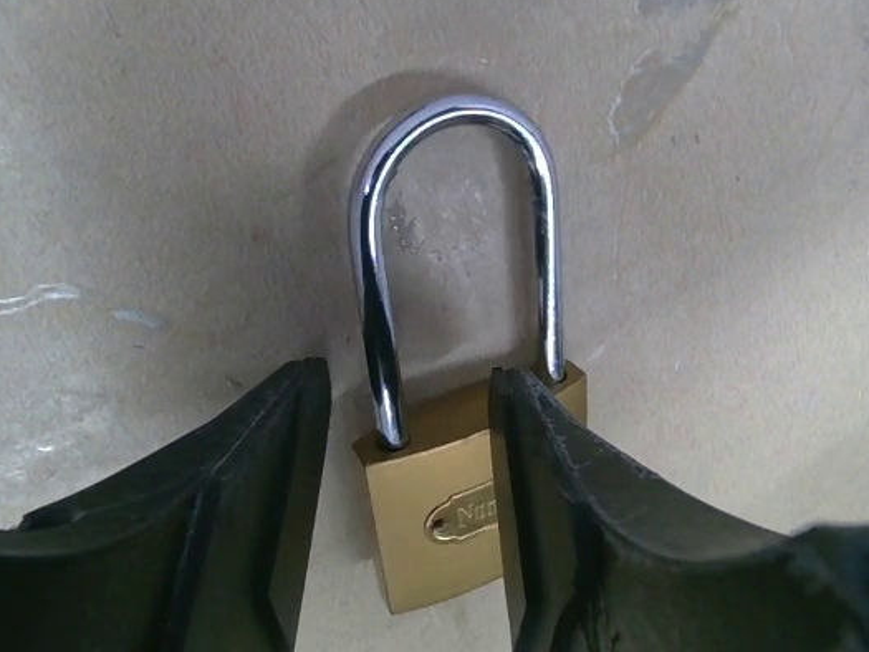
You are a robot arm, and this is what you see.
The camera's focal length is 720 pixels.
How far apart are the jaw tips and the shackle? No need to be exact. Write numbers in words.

Six centimetres

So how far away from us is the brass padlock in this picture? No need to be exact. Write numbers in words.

Fifteen centimetres

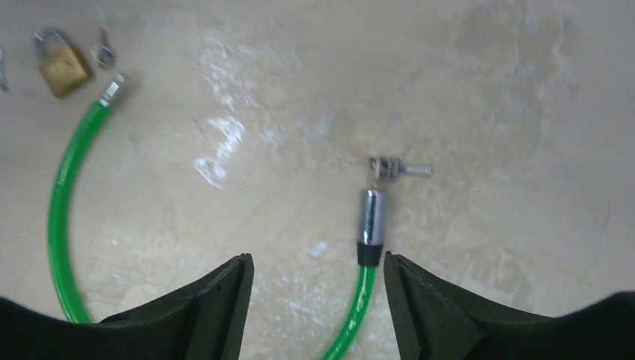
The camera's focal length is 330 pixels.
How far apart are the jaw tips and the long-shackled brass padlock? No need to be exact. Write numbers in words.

Twenty-nine centimetres

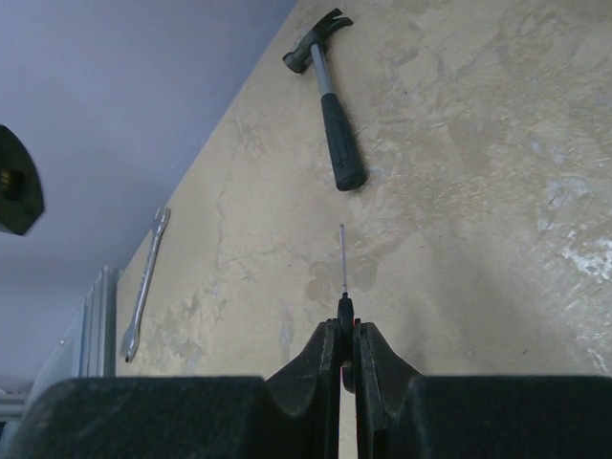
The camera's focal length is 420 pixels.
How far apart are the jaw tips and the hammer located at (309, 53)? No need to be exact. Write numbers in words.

Twenty-seven centimetres

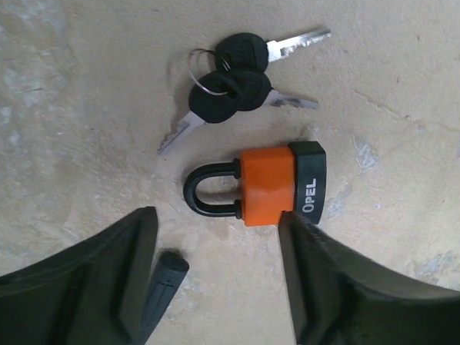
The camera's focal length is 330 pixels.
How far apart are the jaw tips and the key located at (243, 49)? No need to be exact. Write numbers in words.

Seven centimetres

